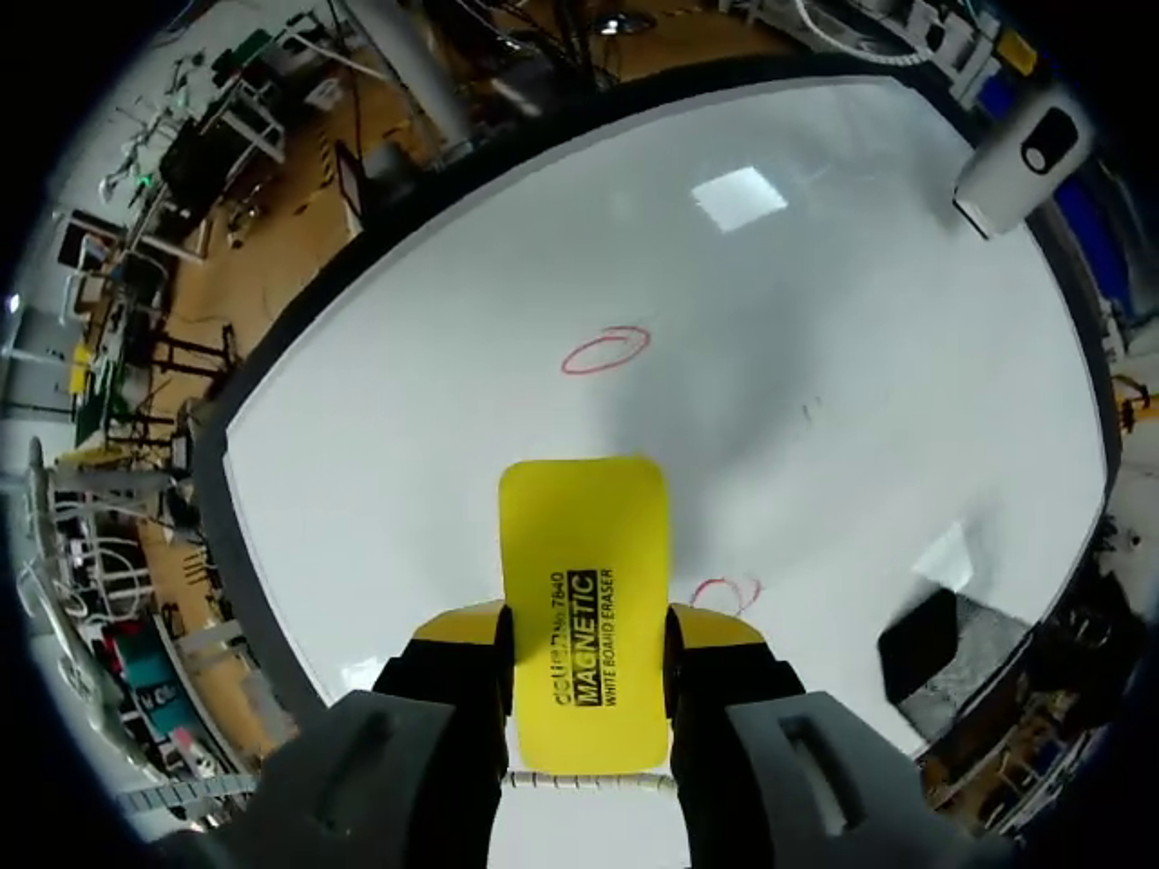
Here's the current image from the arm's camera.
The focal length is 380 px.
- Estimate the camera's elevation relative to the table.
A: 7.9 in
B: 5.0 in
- A
